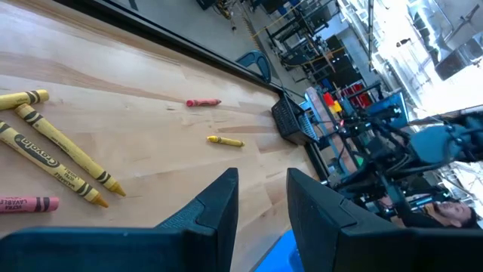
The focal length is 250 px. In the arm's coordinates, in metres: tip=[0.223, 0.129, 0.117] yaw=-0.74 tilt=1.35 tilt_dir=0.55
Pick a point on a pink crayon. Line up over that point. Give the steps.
Pink crayon: at (13, 204)
Going straight down, the gripper lands at: (99, 261)
Error right in the image: about -0.063 m
Error up in the image: about 0.009 m
Image right, in the arm's axes = (cos(yaw), sin(yaw)) = (cos(-0.74), sin(-0.74)) = (0.738, -0.674)
Image up, in the arm's axes = (-sin(yaw), cos(yaw)) = (0.674, 0.738)
Move = error right * image right + error up * image up = -0.063 * (0.738, -0.674) + 0.009 * (0.674, 0.738) = (-0.040, 0.049) m
Goal = tip + move = (0.223, 0.129) + (-0.040, 0.049) = (0.183, 0.178) m
Length of the move = sqrt((-0.040)^2 + 0.049^2) = 0.063 m
Lined up already (within 0.02 m)? 0.063 >= 0.02, so no
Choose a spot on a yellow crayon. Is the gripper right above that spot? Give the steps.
Yellow crayon: at (32, 117)
Going straight down, the gripper lands at: (99, 261)
Error right in the image: about -0.088 m
Error up in the image: about 0.063 m
Image right, in the arm's axes = (cos(yaw), sin(yaw)) = (cos(-0.74), sin(-0.74)) = (0.738, -0.674)
Image up, in the arm's axes = (-sin(yaw), cos(yaw)) = (0.674, 0.738)
Move = error right * image right + error up * image up = -0.088 * (0.738, -0.674) + 0.063 * (0.674, 0.738) = (-0.022, 0.106) m
Goal = tip + move = (0.223, 0.129) + (-0.022, 0.106) = (0.201, 0.235) m
Length of the move = sqrt((-0.022)^2 + 0.106^2) = 0.108 m
Lined up (within 0.02 m)? 0.108 >= 0.02, so no
